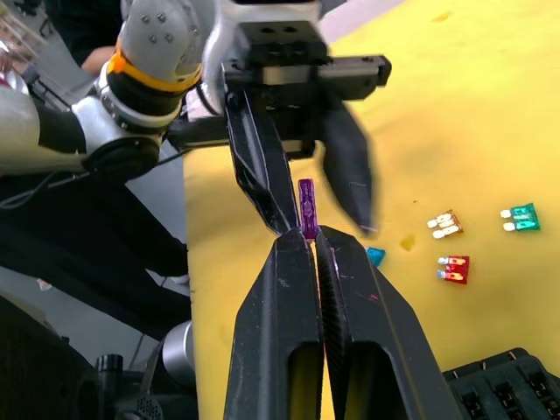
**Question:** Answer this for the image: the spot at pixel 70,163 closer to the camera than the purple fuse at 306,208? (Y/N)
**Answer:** N

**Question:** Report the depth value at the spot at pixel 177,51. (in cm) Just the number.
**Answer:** 22

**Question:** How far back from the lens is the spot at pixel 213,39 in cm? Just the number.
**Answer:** 16

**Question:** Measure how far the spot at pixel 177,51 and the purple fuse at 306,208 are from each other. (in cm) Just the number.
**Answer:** 18

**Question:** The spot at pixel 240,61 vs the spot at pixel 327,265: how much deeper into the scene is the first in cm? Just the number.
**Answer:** 7

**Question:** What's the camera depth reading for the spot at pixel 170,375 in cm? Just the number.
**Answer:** 39

